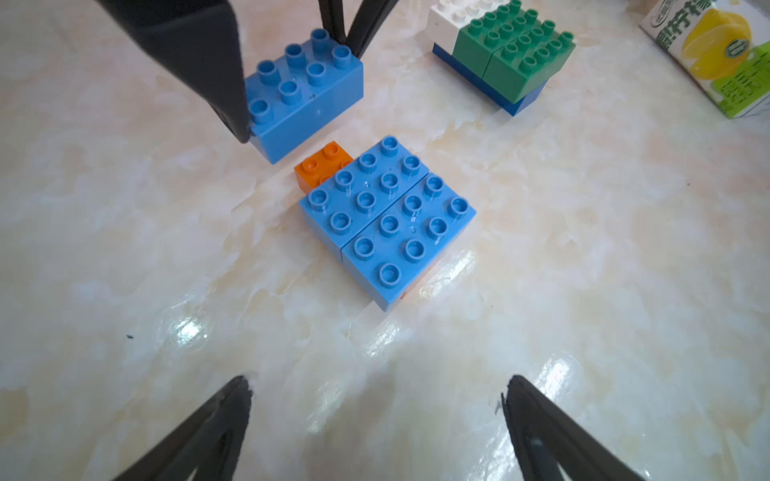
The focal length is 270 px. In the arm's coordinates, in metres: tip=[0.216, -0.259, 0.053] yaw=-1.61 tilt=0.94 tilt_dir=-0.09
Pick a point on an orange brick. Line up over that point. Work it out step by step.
Orange brick: pixel (330, 159)
Spot straight below the gripper: (375, 386)
Offset right in the picture ≈ -0.026 m
Offset up in the picture ≈ 0.103 m
Picture right, in the arm's axes = (cos(yaw), sin(yaw)) = (cos(-1.61), sin(-1.61)) = (-0.039, -0.999)
Picture up, in the arm's axes = (-sin(yaw), cos(yaw)) = (0.999, -0.039)
Move = offset right * picture right + offset up * picture up = -0.026 * (-0.039, -0.999) + 0.103 * (0.999, -0.039) = (0.104, 0.022) m
Goal = tip + move = (0.216, -0.259) + (0.104, 0.022) = (0.320, -0.237) m
Length of the move = sqrt(0.104^2 + 0.022^2) = 0.106 m
Lined up to begin with (within 0.02 m)? 0.106 >= 0.02, so no
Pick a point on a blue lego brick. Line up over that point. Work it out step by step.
Blue lego brick: pixel (306, 87)
Spot straight below the gripper: (375, 386)
Offset right in the picture ≈ -0.036 m
Offset up in the picture ≈ 0.119 m
Picture right, in the arm's axes = (cos(yaw), sin(yaw)) = (cos(-1.61), sin(-1.61)) = (-0.039, -0.999)
Picture up, in the arm's axes = (-sin(yaw), cos(yaw)) = (0.999, -0.039)
Move = offset right * picture right + offset up * picture up = -0.036 * (-0.039, -0.999) + 0.119 * (0.999, -0.039) = (0.120, 0.031) m
Goal = tip + move = (0.216, -0.259) + (0.120, 0.031) = (0.336, -0.228) m
Length of the move = sqrt(0.120^2 + 0.031^2) = 0.124 m
Lined up to begin with (within 0.02 m)? 0.124 >= 0.02, so no
